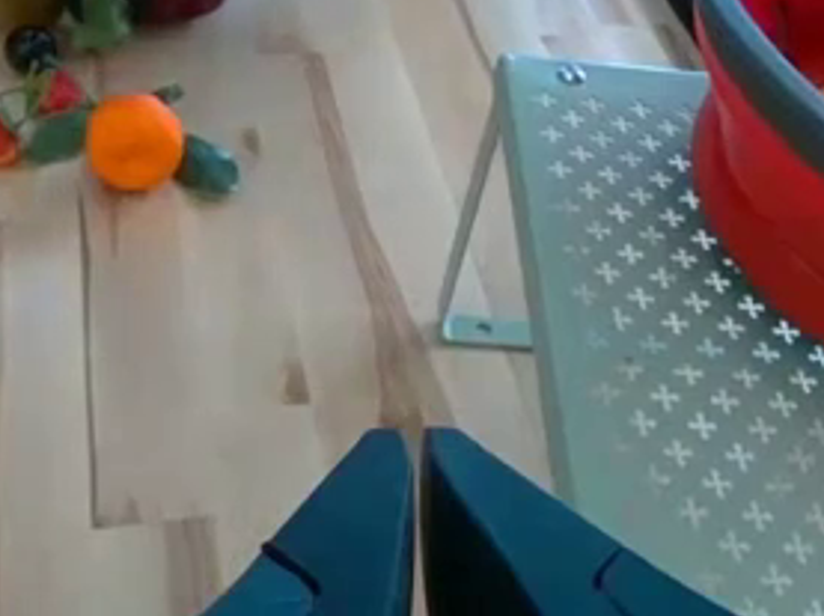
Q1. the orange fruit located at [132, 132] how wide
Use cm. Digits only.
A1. 4

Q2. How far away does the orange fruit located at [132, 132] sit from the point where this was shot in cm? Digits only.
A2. 43

